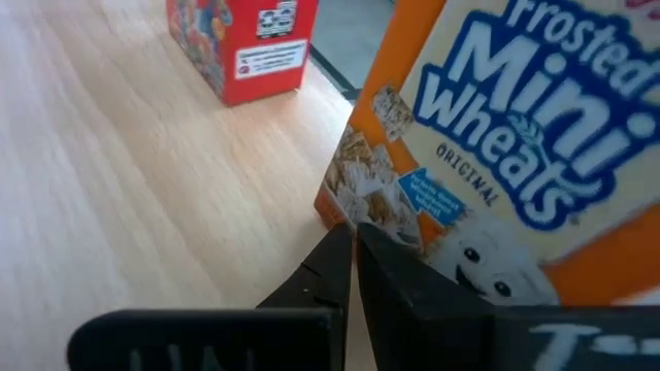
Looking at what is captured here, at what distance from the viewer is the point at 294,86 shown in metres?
0.175

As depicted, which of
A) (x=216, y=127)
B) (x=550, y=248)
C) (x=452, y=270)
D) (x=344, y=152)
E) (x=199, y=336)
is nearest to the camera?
(x=199, y=336)

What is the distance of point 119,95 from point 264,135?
66mm

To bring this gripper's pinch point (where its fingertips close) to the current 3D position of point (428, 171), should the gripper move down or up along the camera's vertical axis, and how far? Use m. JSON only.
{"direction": "up", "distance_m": 0.022}

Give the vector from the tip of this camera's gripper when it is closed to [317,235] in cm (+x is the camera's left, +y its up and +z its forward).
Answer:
(1.5, -0.1, 1.9)

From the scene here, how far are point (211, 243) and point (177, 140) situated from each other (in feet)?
0.167

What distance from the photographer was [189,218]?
12.0 cm

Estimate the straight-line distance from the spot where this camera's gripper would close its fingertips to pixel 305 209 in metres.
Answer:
0.033

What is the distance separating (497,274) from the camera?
0.243 ft

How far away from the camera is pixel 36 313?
3.61 inches

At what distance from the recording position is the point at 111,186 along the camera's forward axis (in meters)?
0.121

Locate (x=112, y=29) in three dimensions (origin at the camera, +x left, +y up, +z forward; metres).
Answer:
(0.114, 0.082, 0.175)

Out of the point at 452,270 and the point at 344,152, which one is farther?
the point at 344,152

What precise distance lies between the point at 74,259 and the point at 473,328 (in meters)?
0.114

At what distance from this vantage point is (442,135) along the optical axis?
0.243ft

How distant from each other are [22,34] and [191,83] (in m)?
0.080

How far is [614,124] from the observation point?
0.161ft

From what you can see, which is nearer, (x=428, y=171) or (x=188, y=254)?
(x=428, y=171)

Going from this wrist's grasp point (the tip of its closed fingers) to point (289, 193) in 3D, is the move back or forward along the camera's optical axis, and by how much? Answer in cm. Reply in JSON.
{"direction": "forward", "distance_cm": 2.8}

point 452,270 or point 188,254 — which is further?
point 188,254

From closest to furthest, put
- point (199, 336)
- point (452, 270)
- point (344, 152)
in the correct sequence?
point (199, 336) → point (452, 270) → point (344, 152)

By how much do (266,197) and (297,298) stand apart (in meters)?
0.076

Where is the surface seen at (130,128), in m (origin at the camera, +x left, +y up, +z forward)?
(0.082, 0.023, 0.139)

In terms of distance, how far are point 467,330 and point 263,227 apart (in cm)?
9.2

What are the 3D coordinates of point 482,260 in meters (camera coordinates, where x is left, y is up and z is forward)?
(-0.035, -0.017, 0.076)

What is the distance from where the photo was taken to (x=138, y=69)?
0.529 feet

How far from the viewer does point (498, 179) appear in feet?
0.219
